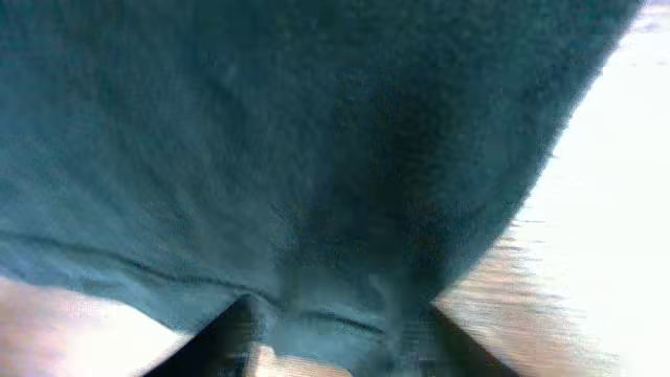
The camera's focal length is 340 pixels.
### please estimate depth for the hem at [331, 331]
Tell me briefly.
About 0.103 meters from the camera.

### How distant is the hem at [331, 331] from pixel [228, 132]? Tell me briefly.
roughly 0.066 meters

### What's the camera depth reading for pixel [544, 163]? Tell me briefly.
Maybe 0.064 meters.

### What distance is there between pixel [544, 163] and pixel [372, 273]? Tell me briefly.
Best guess: 0.046 meters.

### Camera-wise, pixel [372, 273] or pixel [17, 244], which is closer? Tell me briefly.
The nearer one is pixel [372, 273].

